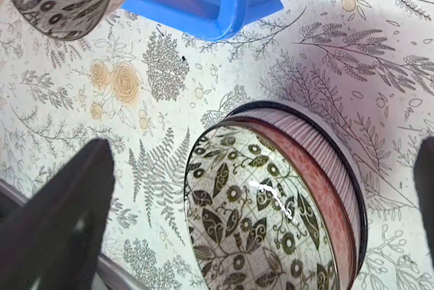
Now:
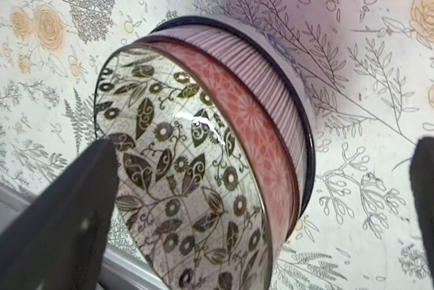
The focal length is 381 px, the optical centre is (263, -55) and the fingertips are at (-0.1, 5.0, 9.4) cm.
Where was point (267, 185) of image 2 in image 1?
[338, 252]
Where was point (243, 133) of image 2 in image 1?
[322, 208]
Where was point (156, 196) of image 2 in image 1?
[226, 250]
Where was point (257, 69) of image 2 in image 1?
[328, 155]
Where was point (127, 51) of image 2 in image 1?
[226, 126]
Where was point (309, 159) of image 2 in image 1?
[362, 235]
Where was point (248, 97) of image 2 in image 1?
[323, 178]
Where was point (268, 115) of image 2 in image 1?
[337, 195]
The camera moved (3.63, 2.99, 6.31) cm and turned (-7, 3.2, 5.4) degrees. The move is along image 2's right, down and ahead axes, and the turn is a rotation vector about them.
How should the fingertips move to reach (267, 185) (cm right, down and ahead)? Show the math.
Match in image 1: (338, 252)
Lens distortion: small
With the camera's turn undone = (338, 252) rotated by (7, -3.2, -5.4) degrees = (335, 173)
Disparity in x = 335 - 267 = 68 px
Pixels from centre = 335 - 263 = 72 px
Depth = (focal length * move right - pixels from centre * move ahead) / disparity = (381 * 3.63 - 72 * 6.31) / 68 = (1383.03 - 454.32) / 68 = 928.71 / 68 = 13.7 cm
Right of the camera ~ 0.1 cm
Down from the camera ~ 8.1 cm
Offset = (right, down, depth) - fingertips = (0.1, 8.1, 13.7) - (-0.1, 5.0, 9.4) = (0.2, 3.1, 4.3) cm
Between the fingers? no
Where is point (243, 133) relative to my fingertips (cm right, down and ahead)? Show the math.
Match in image 1: (322, 208)
Lens distortion: small
With the camera's turn undone = (322, 208) rotated by (7, -3.2, -5.4) degrees = (317, 138)
Disparity in x = 317 - 243 = 74 px
Pixels from centre = 317 - 263 = 54 px
Depth = (focal length * move right - pixels from centre * move ahead) / disparity = (381 * 3.63 - 54 * 6.31) / 74 = (1383.03 - 340.74) / 74 = 1042.29 / 74 = 14.1 cm
Right of the camera ~ -0.8 cm
Down from the camera ~ 6.5 cm
Offset = (right, down, depth) - fingertips = (-0.8, 6.5, 14.1) - (-0.1, 5.0, 9.4) = (-0.7, 1.5, 4.7) cm
Between the fingers? no
